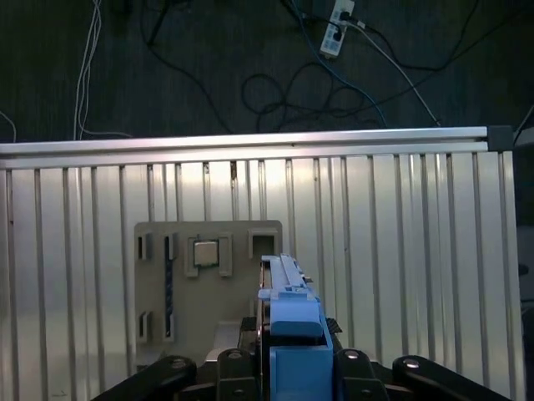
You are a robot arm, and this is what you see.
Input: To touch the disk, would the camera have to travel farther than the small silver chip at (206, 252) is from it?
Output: no
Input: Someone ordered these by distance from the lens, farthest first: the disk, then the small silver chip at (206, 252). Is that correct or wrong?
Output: wrong
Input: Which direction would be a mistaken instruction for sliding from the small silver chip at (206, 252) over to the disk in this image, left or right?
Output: left
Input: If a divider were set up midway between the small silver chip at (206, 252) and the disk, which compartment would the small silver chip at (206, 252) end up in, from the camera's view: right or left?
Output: left
